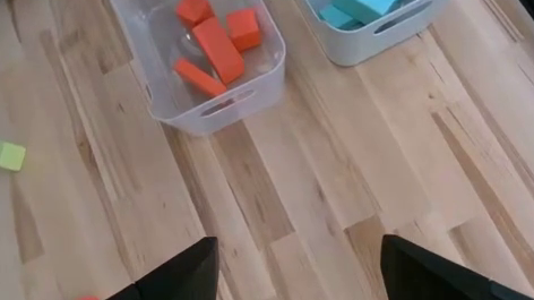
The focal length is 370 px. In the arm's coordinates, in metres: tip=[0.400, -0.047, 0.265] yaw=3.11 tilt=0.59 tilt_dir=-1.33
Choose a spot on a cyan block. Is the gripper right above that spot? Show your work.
Cyan block: pixel (364, 0)
Where the gripper would land: (328, 260)
Offset right in the image: about 0.045 m
Offset up in the image: about 0.253 m
Image right, in the arm's axes = (cos(yaw), sin(yaw)) = (cos(3.11), sin(3.11)) = (-1.000, 0.032)
Image up, in the arm's axes = (-sin(yaw), cos(yaw)) = (-0.032, -1.000)
Move = offset right * image right + offset up * image up = 0.045 * (-1.000, 0.032) + 0.253 * (-0.032, -1.000) = (-0.053, -0.252) m
Goal = tip + move = (0.400, -0.047) + (-0.053, -0.252) = (0.347, -0.299) m
Distance to move = sqrt((-0.053)^2 + (-0.252)^2) = 0.258 m
Lined up (within 0.02 m)? 0.258 >= 0.02, so no
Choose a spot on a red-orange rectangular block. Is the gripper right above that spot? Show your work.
Red-orange rectangular block: pixel (210, 34)
Where the gripper would land: (328, 260)
Offset right in the image: about -0.116 m
Offset up in the image: about 0.236 m
Image right, in the arm's axes = (cos(yaw), sin(yaw)) = (cos(3.11), sin(3.11)) = (-1.000, 0.032)
Image up, in the arm's axes = (-sin(yaw), cos(yaw)) = (-0.032, -1.000)
Move = offset right * image right + offset up * image up = -0.116 * (-1.000, 0.032) + 0.236 * (-0.032, -1.000) = (0.108, -0.240) m
Goal = tip + move = (0.400, -0.047) + (0.108, -0.240) = (0.508, -0.287) m
Distance to move = sqrt(0.108^2 + (-0.240)^2) = 0.263 m
Lined up (within 0.02 m)? 0.263 >= 0.02, so no
